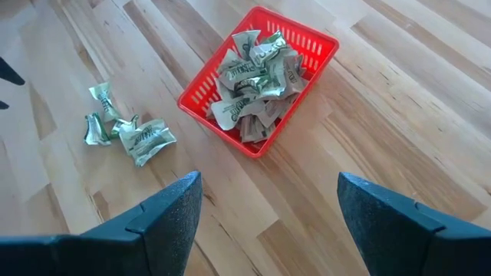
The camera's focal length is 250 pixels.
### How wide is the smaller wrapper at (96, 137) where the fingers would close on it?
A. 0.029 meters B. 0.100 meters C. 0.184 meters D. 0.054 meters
A

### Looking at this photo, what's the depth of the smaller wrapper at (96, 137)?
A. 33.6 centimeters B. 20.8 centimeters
A

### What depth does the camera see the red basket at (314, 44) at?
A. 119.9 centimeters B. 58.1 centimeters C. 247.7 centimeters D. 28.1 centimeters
D

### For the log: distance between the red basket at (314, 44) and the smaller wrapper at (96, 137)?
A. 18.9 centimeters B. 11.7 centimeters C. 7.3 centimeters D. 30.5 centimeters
D

